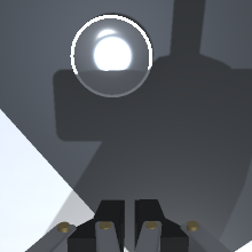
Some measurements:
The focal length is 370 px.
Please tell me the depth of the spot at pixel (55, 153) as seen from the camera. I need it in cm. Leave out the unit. 46.7
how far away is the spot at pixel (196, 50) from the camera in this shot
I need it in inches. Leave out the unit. 16.9
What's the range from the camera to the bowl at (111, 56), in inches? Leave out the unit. 16.9
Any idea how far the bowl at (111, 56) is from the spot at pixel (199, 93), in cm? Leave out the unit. 11.6
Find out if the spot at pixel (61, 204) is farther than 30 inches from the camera no
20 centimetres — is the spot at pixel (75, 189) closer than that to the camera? no
